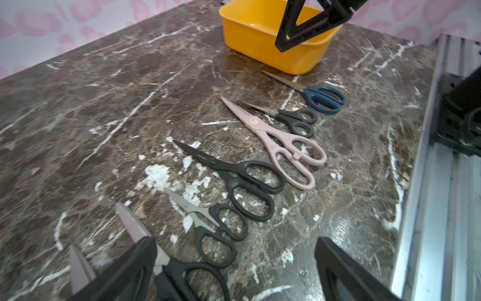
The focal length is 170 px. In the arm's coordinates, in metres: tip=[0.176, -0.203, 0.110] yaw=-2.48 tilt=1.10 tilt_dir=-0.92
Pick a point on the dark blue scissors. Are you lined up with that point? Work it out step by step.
Dark blue scissors: at (318, 94)
Going straight down, the gripper lands at: (233, 261)
Gap right in the picture: about 0.154 m
Gap up in the picture: about 0.238 m
Picture right, in the arm's axes = (cos(yaw), sin(yaw)) = (cos(-2.48), sin(-2.48)) = (-0.789, -0.614)
Picture up, in the arm's axes = (-sin(yaw), cos(yaw)) = (0.614, -0.789)
Move = gap right * picture right + gap up * picture up = 0.154 * (-0.789, -0.614) + 0.238 * (0.614, -0.789) = (0.025, -0.282) m
Goal = tip + move = (0.176, -0.203) + (0.025, -0.282) = (0.201, -0.485) m
Length of the move = sqrt(0.025^2 + (-0.282)^2) = 0.283 m
Lined up (within 0.02 m)? 0.283 >= 0.02, so no
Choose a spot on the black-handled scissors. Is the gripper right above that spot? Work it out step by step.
Black-handled scissors: at (246, 181)
Going straight down, the gripper lands at: (233, 261)
Gap right in the picture: about 0.017 m
Gap up in the picture: about 0.084 m
Picture right, in the arm's axes = (cos(yaw), sin(yaw)) = (cos(-2.48), sin(-2.48)) = (-0.789, -0.614)
Picture up, in the arm's axes = (-sin(yaw), cos(yaw)) = (0.614, -0.789)
Move = gap right * picture right + gap up * picture up = 0.017 * (-0.789, -0.614) + 0.084 * (0.614, -0.789) = (0.038, -0.077) m
Goal = tip + move = (0.176, -0.203) + (0.038, -0.077) = (0.214, -0.280) m
Length of the move = sqrt(0.038^2 + (-0.077)^2) = 0.086 m
Lined up (within 0.02 m)? 0.086 >= 0.02, so no
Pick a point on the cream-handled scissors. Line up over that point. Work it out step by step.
Cream-handled scissors: at (259, 128)
Going straight down, the gripper lands at: (233, 261)
Gap right in the picture: about 0.041 m
Gap up in the picture: about 0.167 m
Picture right, in the arm's axes = (cos(yaw), sin(yaw)) = (cos(-2.48), sin(-2.48)) = (-0.789, -0.614)
Picture up, in the arm's axes = (-sin(yaw), cos(yaw)) = (0.614, -0.789)
Move = gap right * picture right + gap up * picture up = 0.041 * (-0.789, -0.614) + 0.167 * (0.614, -0.789) = (0.070, -0.157) m
Goal = tip + move = (0.176, -0.203) + (0.070, -0.157) = (0.246, -0.360) m
Length of the move = sqrt(0.070^2 + (-0.157)^2) = 0.172 m
Already lined up (within 0.02 m)? 0.172 >= 0.02, so no
